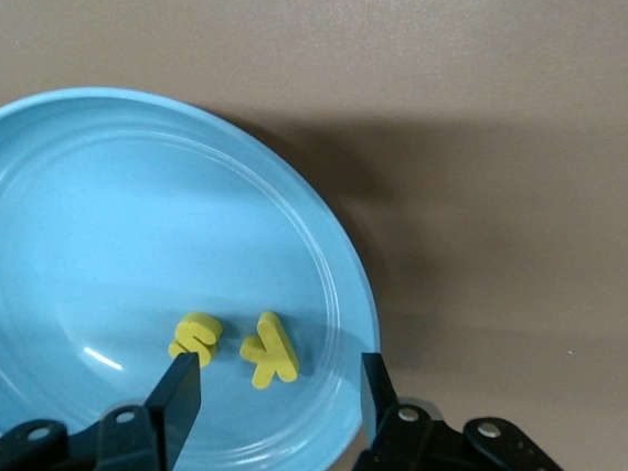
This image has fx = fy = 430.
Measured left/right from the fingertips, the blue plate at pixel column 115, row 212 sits seven centimetres to the left.
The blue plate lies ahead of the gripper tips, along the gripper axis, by two centimetres.
